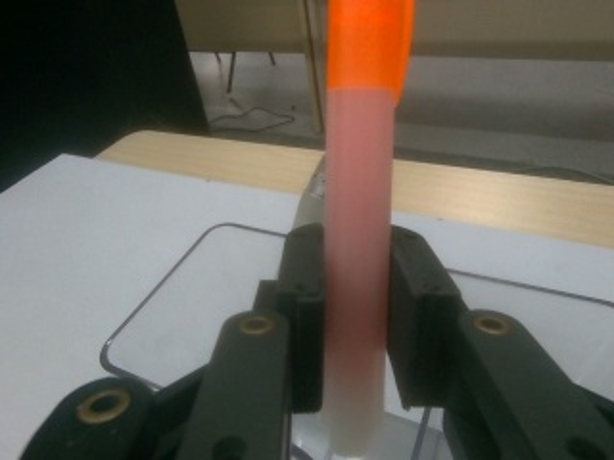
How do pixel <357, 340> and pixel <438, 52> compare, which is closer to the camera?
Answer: Pixel <357, 340>.
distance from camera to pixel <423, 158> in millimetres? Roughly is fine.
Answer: 1582 mm.
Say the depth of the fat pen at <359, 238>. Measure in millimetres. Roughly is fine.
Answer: 84 mm.
